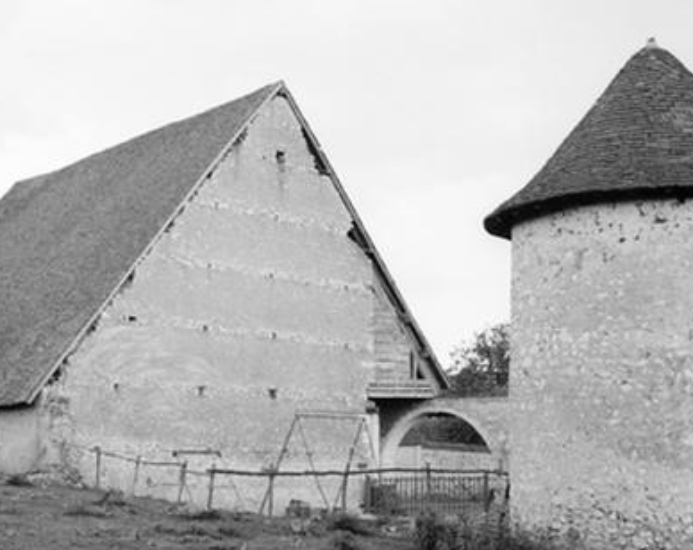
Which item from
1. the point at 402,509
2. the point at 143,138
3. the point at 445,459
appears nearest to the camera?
the point at 402,509

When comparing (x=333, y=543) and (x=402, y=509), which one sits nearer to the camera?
(x=333, y=543)

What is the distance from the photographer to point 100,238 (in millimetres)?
23181

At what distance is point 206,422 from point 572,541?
1160 centimetres

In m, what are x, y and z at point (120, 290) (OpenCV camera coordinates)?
(-5.00, 0.37, 20.27)

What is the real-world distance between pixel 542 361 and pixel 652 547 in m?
2.90

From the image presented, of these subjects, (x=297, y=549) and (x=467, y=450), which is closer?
(x=297, y=549)

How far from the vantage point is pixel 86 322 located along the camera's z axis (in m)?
19.5

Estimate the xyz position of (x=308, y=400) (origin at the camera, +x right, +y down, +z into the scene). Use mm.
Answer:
(-989, 3269, 23047)

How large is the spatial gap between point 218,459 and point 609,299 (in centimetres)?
1231

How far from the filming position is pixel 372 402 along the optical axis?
23975 millimetres

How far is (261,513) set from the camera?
60.8 feet

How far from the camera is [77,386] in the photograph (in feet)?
63.6

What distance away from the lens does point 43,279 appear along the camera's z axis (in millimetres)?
23715

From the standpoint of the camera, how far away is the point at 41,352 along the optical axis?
779 inches

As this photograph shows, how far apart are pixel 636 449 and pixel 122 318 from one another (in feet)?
41.3

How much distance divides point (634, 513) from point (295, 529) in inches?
234

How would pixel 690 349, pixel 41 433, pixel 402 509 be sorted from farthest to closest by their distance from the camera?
pixel 402 509 → pixel 41 433 → pixel 690 349

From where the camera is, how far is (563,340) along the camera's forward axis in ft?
39.8

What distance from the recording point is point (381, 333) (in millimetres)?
24649

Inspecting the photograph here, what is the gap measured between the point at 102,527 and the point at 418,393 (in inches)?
481

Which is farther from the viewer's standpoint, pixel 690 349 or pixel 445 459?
pixel 445 459

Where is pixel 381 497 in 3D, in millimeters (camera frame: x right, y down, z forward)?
(931, 5978, 23614)
